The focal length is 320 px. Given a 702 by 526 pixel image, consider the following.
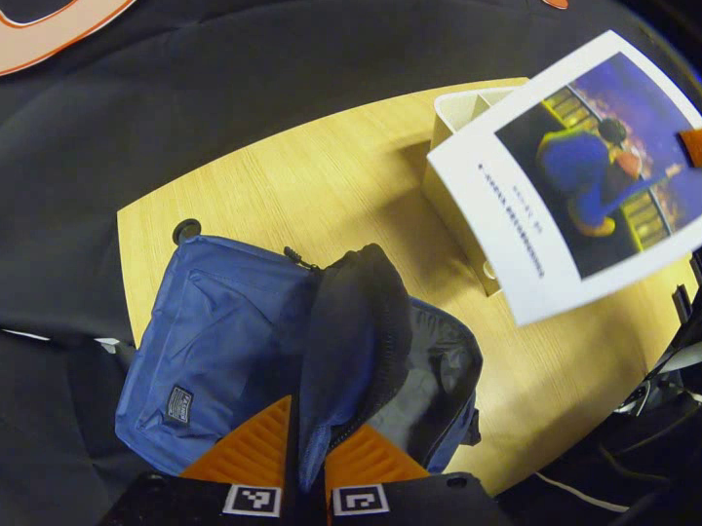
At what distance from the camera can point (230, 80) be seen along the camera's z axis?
0.360m

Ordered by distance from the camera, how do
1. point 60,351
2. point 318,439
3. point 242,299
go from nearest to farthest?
point 318,439 → point 242,299 → point 60,351

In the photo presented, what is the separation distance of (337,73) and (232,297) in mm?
446

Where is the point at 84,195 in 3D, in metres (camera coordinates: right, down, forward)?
(-0.446, -0.141, 0.378)

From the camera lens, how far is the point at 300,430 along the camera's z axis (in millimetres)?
101

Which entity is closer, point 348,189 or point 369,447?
point 369,447

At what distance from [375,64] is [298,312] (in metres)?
0.493

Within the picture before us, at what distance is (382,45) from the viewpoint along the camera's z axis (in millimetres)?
411

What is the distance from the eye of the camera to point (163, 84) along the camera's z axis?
0.991 feet

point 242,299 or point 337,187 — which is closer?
point 242,299

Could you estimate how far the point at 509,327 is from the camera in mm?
395

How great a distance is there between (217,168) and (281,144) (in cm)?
12.9

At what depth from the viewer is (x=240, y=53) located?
31.9 centimetres

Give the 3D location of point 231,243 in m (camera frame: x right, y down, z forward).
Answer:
(-0.134, -0.027, 0.334)

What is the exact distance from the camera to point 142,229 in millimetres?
474

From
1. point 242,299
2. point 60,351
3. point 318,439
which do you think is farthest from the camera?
point 60,351

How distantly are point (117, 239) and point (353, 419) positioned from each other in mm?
657

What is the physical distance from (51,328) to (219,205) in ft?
1.789

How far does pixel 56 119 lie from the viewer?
226mm

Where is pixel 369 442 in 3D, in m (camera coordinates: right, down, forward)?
(0.010, 0.076, 0.100)

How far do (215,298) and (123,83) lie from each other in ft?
1.150

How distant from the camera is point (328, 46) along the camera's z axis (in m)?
0.372

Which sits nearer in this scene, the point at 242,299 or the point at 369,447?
the point at 369,447
